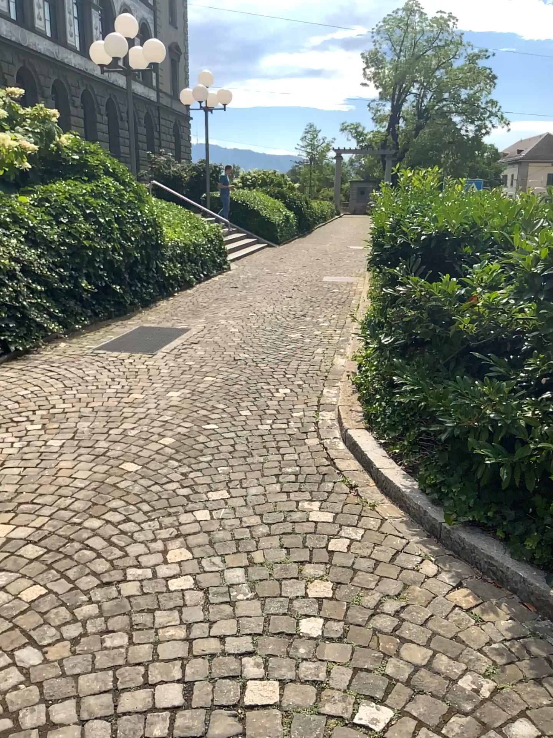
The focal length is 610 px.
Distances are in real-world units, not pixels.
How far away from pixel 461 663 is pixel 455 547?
69 centimetres

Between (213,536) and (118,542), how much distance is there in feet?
1.36

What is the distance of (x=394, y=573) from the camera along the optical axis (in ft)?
7.96

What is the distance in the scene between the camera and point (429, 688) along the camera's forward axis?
6.04 feet

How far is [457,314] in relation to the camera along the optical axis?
305 cm

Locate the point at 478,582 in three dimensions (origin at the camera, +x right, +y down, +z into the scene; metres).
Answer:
(0.78, 0.85, 2.36)

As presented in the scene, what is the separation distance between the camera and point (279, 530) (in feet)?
9.18

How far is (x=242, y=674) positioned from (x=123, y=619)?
51 centimetres

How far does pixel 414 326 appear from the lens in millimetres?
3627

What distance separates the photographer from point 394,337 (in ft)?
12.5

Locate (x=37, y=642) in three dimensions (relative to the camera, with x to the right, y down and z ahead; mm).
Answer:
(-789, 934, 2033)

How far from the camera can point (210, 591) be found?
7.68 ft

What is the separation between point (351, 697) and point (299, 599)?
1.61 feet

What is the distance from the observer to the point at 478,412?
276 centimetres

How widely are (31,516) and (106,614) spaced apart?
0.90 meters

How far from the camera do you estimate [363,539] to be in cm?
270

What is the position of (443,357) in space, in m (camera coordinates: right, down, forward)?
(0.90, -0.02, 3.29)
